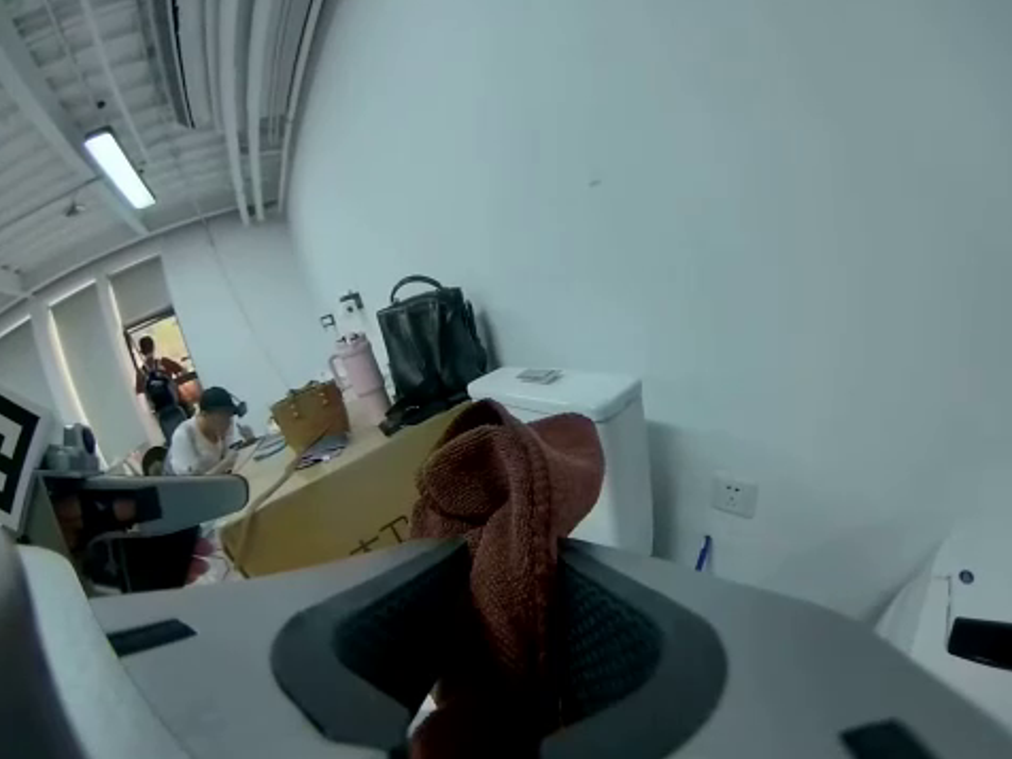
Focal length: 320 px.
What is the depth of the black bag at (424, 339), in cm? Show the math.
Physical size ≈ 23.7 cm
Edge pixels: (387, 348), (474, 328)
Size in the image = √((474 - 387)² + (348 - 328)²) = 89 px
Depth = focal length · physical size / size in the image = 320 · 23.7 / 89 = 85.2 cm
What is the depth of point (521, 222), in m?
0.681
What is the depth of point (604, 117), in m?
0.449
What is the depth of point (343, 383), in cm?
83.2
